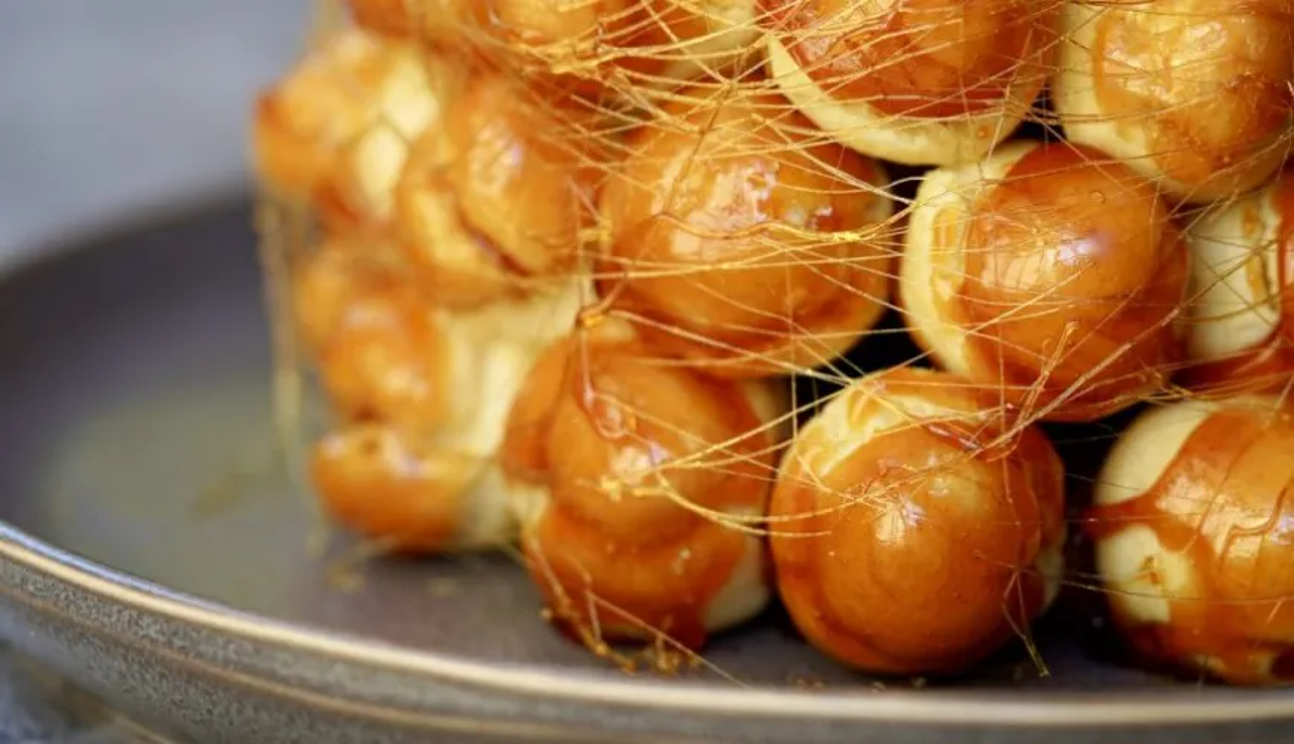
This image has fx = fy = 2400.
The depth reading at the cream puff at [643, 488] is 13 inches.
